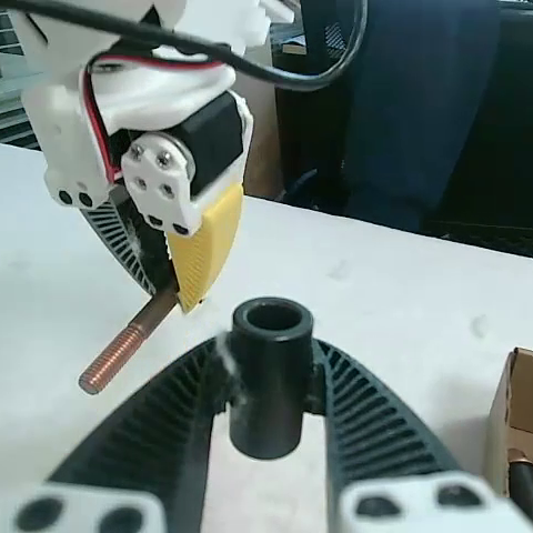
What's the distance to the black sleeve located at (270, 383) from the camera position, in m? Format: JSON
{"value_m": 0.119}
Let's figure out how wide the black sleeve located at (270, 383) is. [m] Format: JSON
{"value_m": 0.020}
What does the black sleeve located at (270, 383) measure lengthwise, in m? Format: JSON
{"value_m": 0.042}
